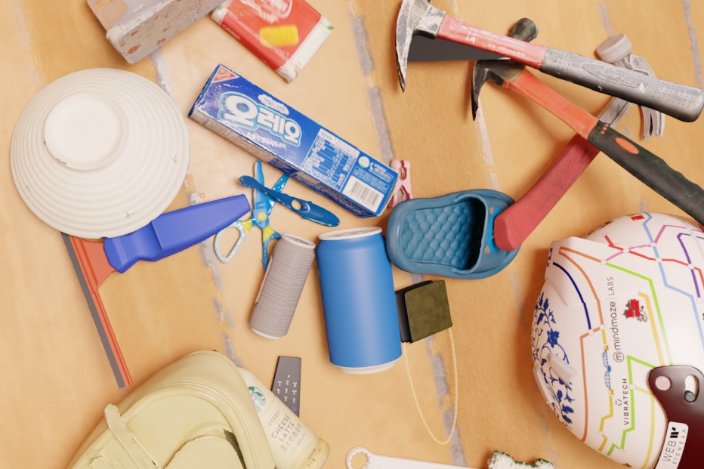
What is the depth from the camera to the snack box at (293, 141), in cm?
73.2
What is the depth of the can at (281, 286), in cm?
73.5
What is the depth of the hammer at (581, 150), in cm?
79.5
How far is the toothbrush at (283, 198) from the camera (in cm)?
75.0
